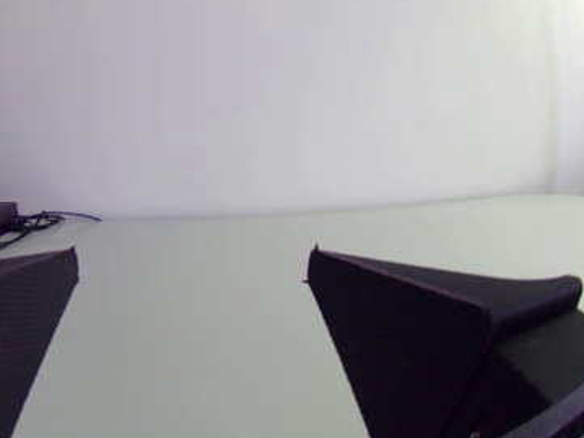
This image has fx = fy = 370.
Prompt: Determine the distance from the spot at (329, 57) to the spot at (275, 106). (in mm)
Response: 156 millimeters

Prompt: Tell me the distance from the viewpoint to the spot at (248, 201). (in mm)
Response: 798 millimeters

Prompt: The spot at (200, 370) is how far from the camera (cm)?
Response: 33.9 centimeters

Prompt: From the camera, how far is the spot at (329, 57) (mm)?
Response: 722 millimeters

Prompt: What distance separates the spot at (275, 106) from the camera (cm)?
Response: 73.7 centimeters

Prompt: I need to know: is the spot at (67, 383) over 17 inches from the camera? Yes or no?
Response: no

